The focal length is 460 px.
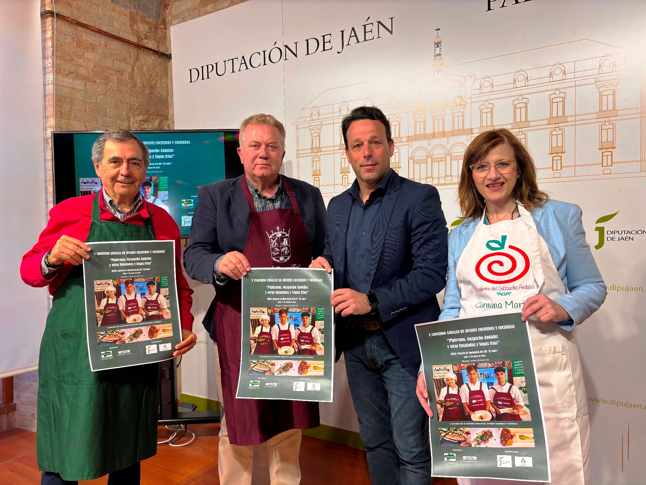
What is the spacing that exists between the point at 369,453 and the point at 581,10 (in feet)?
8.13

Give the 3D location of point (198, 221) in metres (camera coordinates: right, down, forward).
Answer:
(-0.58, -0.10, 2.13)

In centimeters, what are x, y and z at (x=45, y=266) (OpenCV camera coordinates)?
(-107, 9, 176)

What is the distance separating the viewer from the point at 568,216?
59.8 inches

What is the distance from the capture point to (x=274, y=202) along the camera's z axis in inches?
85.0

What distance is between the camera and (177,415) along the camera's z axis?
11.7 ft

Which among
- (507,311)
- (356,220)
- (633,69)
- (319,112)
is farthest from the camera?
(319,112)

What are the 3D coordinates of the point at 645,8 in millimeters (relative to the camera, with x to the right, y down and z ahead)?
(1609, -1164, 2287)

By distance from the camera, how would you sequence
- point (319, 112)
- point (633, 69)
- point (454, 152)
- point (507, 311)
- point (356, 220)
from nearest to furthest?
1. point (507, 311)
2. point (356, 220)
3. point (633, 69)
4. point (454, 152)
5. point (319, 112)

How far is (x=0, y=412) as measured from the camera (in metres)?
3.67

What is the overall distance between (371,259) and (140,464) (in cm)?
254

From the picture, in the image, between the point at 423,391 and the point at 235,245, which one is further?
the point at 235,245

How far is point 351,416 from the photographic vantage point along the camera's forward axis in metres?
3.36

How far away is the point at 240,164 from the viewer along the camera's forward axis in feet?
11.7

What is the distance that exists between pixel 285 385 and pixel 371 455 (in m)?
0.50

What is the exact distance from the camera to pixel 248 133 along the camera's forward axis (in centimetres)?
206

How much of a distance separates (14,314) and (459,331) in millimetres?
3263

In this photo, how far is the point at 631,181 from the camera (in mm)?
2381

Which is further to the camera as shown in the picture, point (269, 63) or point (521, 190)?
point (269, 63)

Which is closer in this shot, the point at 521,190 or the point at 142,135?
the point at 521,190

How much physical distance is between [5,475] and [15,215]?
1.75 metres

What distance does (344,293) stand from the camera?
5.34 ft

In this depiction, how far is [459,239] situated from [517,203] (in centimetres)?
23
